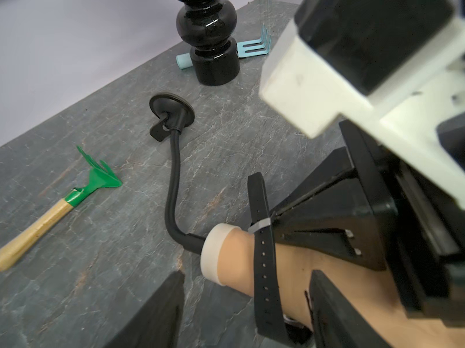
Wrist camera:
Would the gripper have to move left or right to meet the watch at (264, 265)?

right

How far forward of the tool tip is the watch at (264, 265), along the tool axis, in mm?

25 mm

